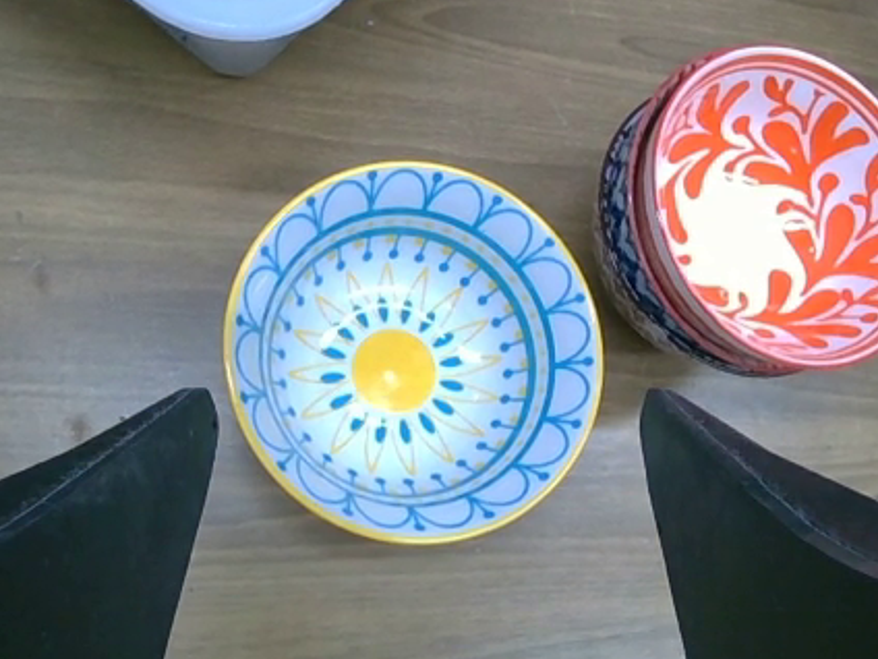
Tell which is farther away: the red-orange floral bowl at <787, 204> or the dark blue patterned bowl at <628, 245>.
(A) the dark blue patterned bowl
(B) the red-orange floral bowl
(B)
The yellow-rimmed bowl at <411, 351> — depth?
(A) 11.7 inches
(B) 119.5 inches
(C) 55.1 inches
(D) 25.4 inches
(A)
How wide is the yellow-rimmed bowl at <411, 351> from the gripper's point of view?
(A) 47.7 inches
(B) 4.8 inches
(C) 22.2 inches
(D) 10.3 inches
(B)
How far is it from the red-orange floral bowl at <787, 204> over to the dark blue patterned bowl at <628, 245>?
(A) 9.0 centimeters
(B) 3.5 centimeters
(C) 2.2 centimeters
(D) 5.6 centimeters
(A)
